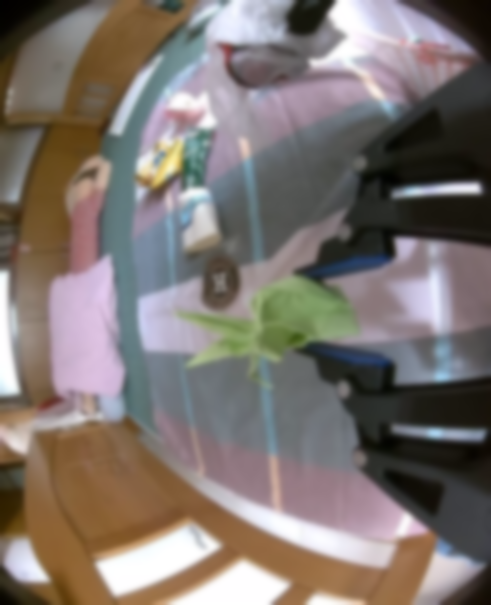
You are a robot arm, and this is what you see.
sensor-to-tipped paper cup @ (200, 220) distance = 11.6 inches.
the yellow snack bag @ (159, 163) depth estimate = 14.7 inches.
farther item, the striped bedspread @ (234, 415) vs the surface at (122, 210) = The surface at (122, 210).
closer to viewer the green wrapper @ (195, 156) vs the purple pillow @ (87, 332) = The green wrapper.
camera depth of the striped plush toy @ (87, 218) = 32.3 inches.
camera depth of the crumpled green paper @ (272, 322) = 3.9 inches.
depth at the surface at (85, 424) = 28.1 inches.
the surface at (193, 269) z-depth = 14.6 inches.
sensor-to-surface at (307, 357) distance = 9.5 inches.
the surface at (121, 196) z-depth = 26.0 inches.
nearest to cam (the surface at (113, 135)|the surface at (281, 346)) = The surface at (281, 346).
